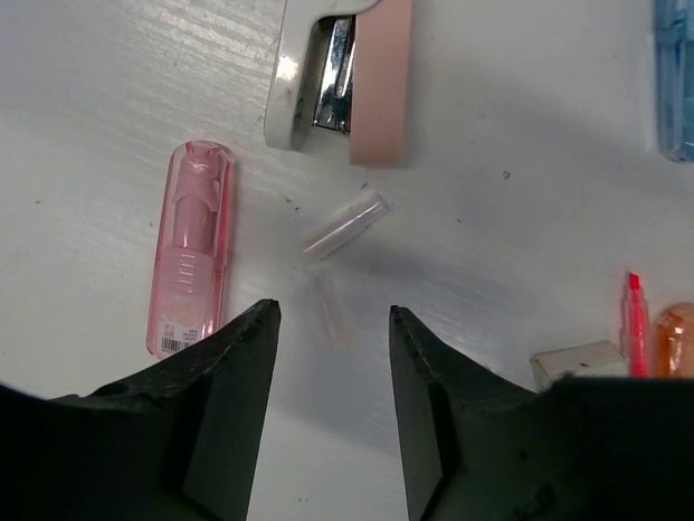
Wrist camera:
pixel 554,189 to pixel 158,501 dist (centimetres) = 15.0
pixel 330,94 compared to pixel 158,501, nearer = pixel 158,501
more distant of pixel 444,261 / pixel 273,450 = pixel 273,450
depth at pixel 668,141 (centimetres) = 14.4
